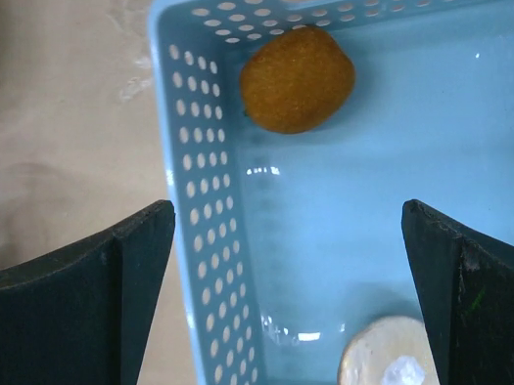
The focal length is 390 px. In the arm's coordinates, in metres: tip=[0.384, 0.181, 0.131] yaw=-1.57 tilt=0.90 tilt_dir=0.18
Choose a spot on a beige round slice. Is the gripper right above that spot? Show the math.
Beige round slice: pixel (394, 338)
Where the gripper would land: (325, 188)
Gap right in the image ≈ 0.044 m
Gap up in the image ≈ -0.085 m
Image right, in the arm's axes = (cos(yaw), sin(yaw)) = (cos(-1.57), sin(-1.57)) = (0.001, -1.000)
Image up, in the arm's axes = (-sin(yaw), cos(yaw)) = (1.000, 0.001)
Move = gap right * image right + gap up * image up = 0.044 * (0.001, -1.000) + (-0.085) * (1.000, 0.001) = (-0.085, -0.044) m
New position = tip + move = (0.384, 0.181) + (-0.085, -0.044) = (0.299, 0.137) m
Length of the move = sqrt((-0.085)^2 + (-0.044)^2) = 0.096 m
Lined up (within 0.02 m)? 0.096 >= 0.02, so no
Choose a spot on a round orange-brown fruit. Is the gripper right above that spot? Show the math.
Round orange-brown fruit: pixel (298, 80)
Where the gripper would land: (325, 188)
Gap right in the image ≈ -0.009 m
Gap up in the image ≈ 0.063 m
Image right, in the arm's axes = (cos(yaw), sin(yaw)) = (cos(-1.57), sin(-1.57)) = (0.001, -1.000)
Image up, in the arm's axes = (-sin(yaw), cos(yaw)) = (1.000, 0.001)
Move = gap right * image right + gap up * image up = -0.009 * (0.001, -1.000) + 0.063 * (1.000, 0.001) = (0.063, 0.009) m
New position = tip + move = (0.384, 0.181) + (0.063, 0.009) = (0.447, 0.190) m
Length of the move = sqrt(0.063^2 + 0.009^2) = 0.064 m
Lined up (within 0.02 m)? 0.064 >= 0.02, so no
